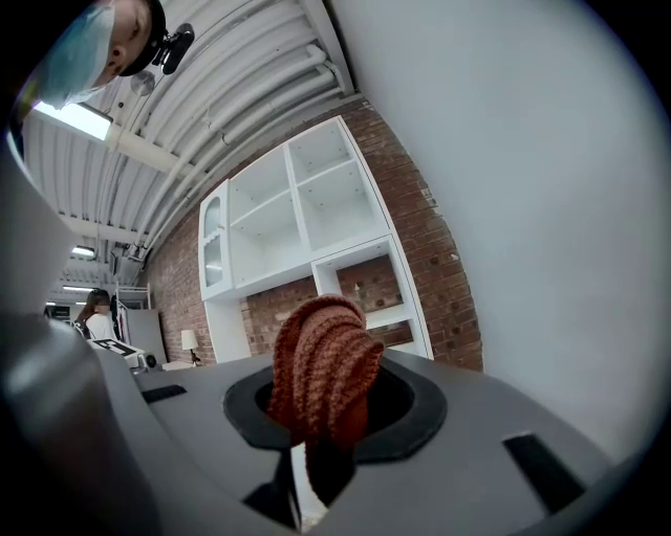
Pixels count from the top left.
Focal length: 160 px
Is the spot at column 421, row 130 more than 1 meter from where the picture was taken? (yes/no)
No.
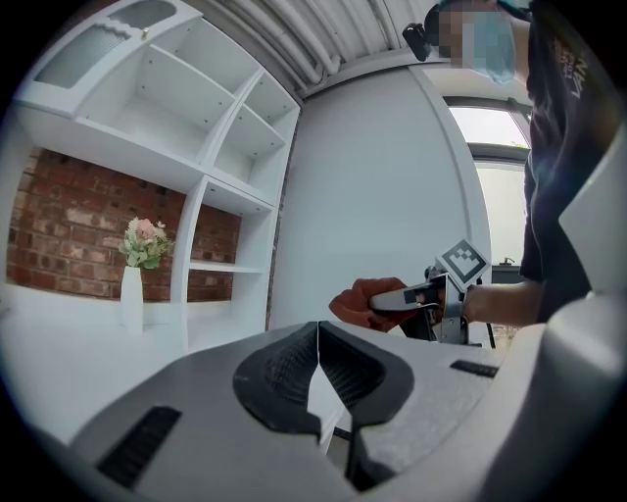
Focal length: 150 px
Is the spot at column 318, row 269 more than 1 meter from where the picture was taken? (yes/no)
No.
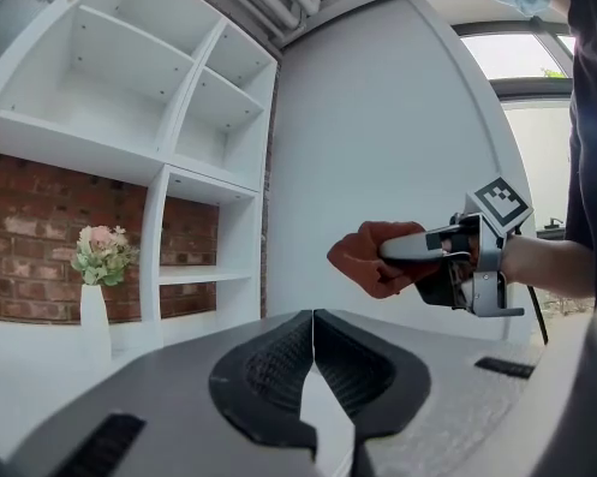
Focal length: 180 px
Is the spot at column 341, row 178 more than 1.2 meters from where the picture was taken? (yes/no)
No.
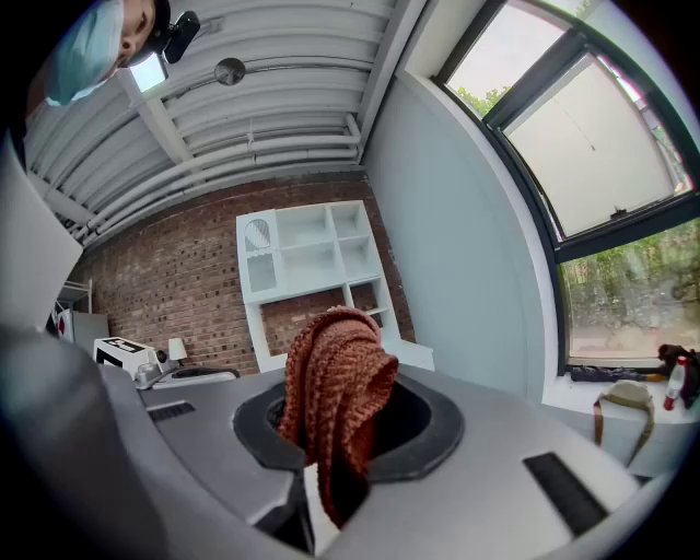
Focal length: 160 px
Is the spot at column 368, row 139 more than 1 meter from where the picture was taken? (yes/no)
Yes.
